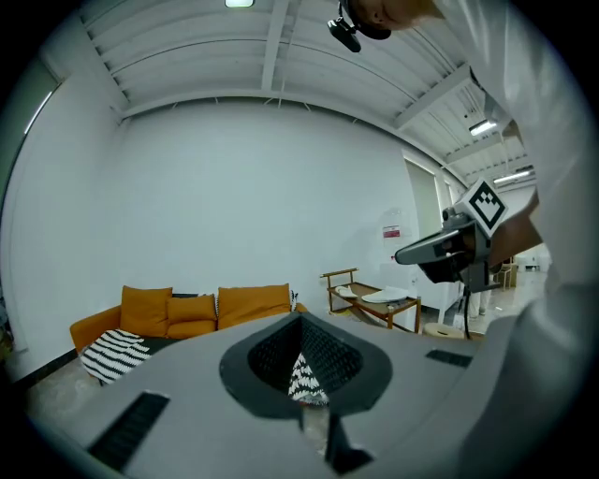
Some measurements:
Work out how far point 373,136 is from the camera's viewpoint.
about 1.70 m
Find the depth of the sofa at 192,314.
about 0.81 m
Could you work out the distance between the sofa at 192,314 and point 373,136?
about 2.96 m
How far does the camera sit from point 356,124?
about 1.62 m
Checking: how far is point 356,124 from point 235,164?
about 1.76 m
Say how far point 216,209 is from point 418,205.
about 2.93 m
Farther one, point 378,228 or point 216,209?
point 378,228
